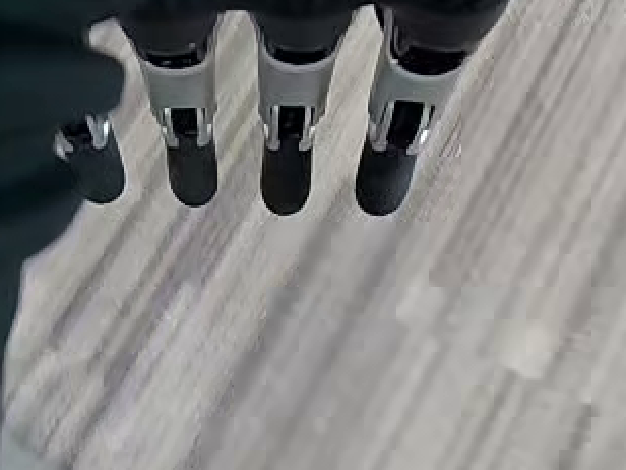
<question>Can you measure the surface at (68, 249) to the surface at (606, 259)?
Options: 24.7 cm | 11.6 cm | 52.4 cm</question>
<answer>52.4 cm</answer>
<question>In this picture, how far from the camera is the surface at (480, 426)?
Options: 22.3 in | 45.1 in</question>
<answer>22.3 in</answer>
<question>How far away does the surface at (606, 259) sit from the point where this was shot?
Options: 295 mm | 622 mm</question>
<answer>622 mm</answer>
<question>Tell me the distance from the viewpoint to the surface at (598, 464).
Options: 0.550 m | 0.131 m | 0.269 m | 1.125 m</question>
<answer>0.550 m</answer>
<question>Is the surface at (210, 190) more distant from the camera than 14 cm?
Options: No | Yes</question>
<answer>Yes</answer>
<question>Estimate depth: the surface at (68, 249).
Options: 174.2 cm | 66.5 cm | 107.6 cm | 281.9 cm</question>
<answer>66.5 cm</answer>
